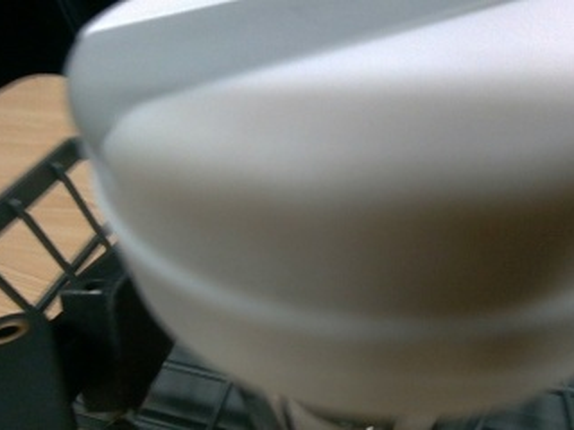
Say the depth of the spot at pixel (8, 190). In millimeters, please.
131 millimeters.
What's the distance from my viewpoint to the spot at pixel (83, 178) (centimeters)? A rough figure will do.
31 centimeters.
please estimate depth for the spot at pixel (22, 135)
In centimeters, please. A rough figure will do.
37 centimeters.
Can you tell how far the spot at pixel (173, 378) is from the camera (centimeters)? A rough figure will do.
18 centimeters.
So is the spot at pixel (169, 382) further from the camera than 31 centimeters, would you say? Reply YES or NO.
NO.
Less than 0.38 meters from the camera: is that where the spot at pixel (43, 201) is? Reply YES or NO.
YES.
